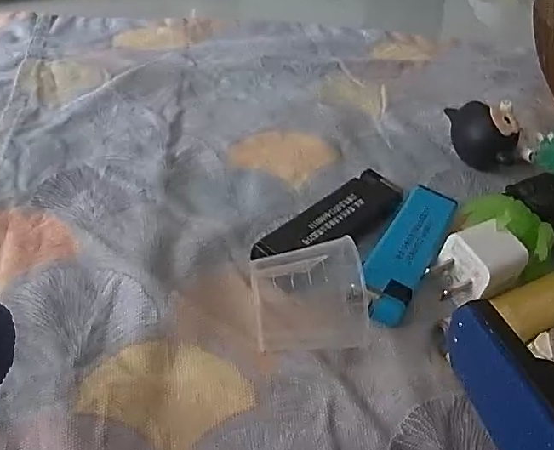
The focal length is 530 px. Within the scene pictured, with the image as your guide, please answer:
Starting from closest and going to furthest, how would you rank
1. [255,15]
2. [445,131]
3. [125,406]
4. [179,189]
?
[125,406] < [179,189] < [445,131] < [255,15]

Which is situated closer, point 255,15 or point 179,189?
point 179,189

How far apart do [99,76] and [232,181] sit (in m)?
0.119

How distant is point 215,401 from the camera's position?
0.166m

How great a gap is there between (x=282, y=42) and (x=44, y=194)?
0.726 feet

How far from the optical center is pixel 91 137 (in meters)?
0.252

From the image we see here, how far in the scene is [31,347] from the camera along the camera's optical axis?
163mm

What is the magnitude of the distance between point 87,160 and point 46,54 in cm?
11.8

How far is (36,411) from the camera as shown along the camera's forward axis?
14.7cm

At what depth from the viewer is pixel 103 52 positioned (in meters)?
0.316

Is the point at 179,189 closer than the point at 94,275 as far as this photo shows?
No

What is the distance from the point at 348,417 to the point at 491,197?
0.122 metres

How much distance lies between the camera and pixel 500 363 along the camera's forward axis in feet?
0.304

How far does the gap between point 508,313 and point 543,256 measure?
0.032 meters

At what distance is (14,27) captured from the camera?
1.065ft

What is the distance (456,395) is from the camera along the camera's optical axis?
0.180 meters

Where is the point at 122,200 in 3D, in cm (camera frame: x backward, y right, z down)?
(-22.4, -6.8, -1.0)

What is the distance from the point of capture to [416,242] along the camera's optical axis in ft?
0.720

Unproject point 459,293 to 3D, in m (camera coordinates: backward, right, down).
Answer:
(-0.216, 0.079, 0.031)

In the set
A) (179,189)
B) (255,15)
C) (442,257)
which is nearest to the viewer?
(442,257)

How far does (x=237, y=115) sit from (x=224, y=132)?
20 mm

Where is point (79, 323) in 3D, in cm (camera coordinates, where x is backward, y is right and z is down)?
(-17.5, -6.9, 3.7)

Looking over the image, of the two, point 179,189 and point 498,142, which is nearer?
point 179,189
